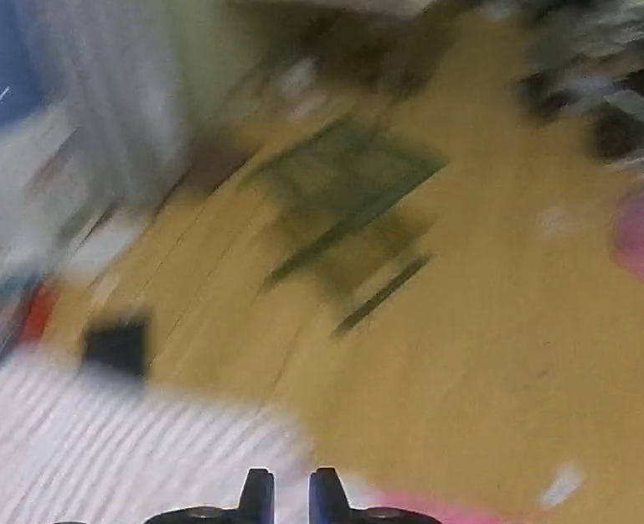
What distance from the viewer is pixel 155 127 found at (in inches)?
64.70

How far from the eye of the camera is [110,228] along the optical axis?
1.657 metres

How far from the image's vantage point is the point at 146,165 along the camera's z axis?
163.9 centimetres

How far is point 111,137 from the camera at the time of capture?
1.528 meters
